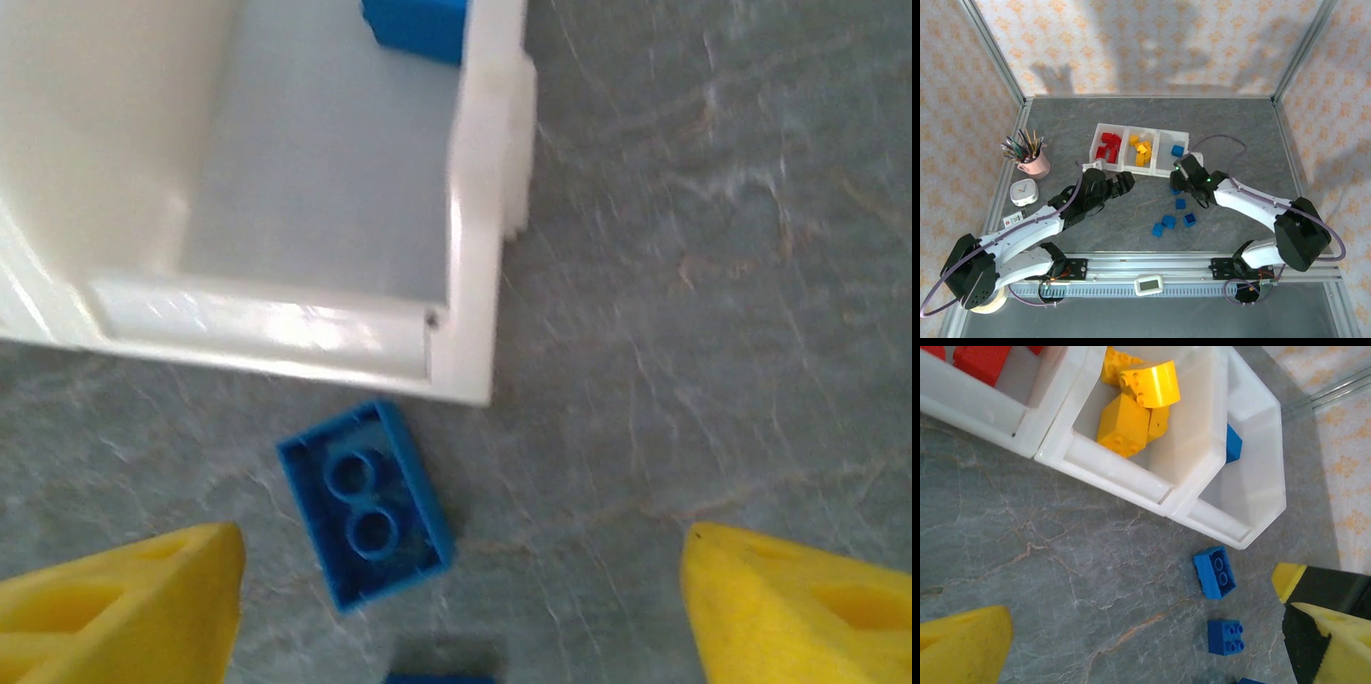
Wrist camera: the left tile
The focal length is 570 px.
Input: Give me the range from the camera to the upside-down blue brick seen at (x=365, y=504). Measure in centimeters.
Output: 15 centimeters
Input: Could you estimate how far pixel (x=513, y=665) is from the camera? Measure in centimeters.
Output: 16 centimeters
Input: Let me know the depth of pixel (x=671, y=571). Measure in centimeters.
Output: 16 centimeters
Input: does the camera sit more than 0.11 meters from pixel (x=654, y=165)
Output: Yes
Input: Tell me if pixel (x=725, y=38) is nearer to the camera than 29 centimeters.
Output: Yes
